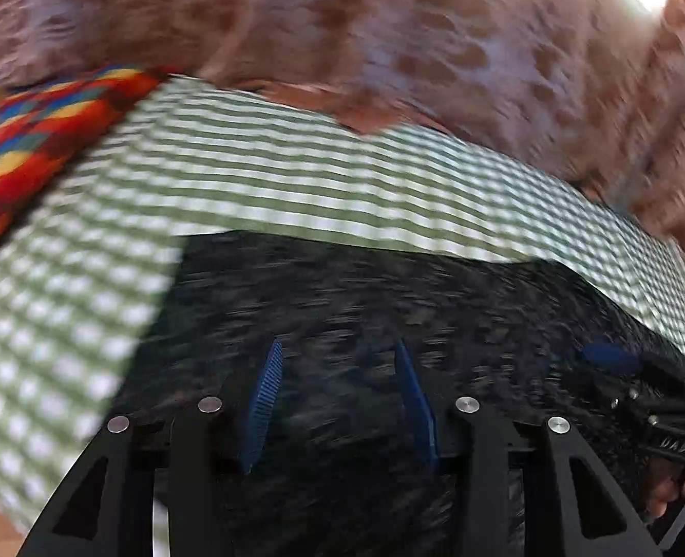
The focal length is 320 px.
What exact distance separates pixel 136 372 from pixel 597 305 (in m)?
0.396

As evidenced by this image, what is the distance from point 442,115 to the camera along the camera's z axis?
0.462m

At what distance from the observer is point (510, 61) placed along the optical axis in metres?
0.336

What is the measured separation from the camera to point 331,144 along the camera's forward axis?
13.95 inches

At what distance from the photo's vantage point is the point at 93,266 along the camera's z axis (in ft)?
0.659

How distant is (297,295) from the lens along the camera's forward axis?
0.671 ft

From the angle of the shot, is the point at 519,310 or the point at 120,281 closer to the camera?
the point at 120,281

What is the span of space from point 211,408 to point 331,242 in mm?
195

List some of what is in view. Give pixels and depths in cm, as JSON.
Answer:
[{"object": "green-and-white checked cloth", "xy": [237, 155], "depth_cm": 31.9}, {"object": "pants", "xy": [365, 294], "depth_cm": 21.6}]

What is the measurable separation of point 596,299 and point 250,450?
0.333m

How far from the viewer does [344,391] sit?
0.162m

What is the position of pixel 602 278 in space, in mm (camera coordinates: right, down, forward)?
(349, 3, 321)

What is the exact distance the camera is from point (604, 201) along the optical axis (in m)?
0.421

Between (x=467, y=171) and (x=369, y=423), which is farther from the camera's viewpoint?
(x=467, y=171)

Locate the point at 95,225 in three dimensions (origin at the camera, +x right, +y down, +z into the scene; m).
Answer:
(-0.229, -0.047, 0.226)

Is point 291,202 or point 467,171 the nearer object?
point 291,202

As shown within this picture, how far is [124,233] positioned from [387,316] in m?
0.232

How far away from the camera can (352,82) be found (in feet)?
1.148
